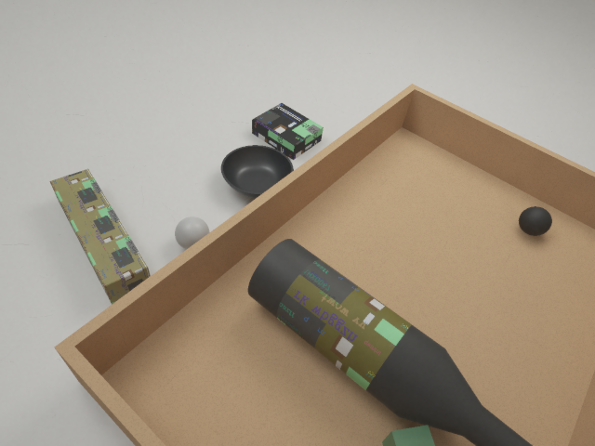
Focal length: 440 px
Input: Checking: how far is the ball at pixel (535, 221) from my camera right now (cm)?
Output: approximately 57.2 cm
Input: From where this photo was taken, how far away is the surface at (397, 407) (cm)?
Output: approximately 38.2 cm
Input: Tell me the depth offset from the surface at (138, 408) to the surface at (58, 183). I need it in cm.
Output: approximately 12.6 cm
Input: Which is farther out, the surface at (131, 392) or the box at pixel (286, 130)?
Output: the box at pixel (286, 130)
